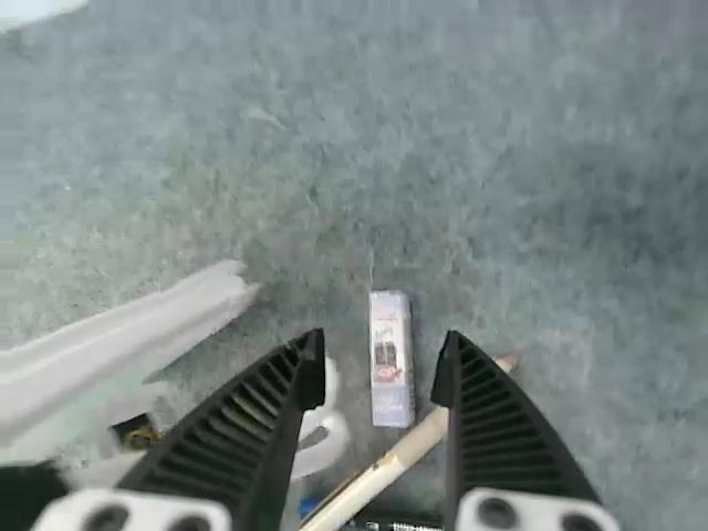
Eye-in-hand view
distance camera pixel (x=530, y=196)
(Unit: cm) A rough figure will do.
24

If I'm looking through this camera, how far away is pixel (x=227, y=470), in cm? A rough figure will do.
9

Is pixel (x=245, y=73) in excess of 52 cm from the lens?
Nope

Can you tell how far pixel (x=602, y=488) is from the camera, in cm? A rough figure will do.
20

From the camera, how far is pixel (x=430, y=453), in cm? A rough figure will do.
23

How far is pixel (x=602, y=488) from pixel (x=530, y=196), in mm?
129

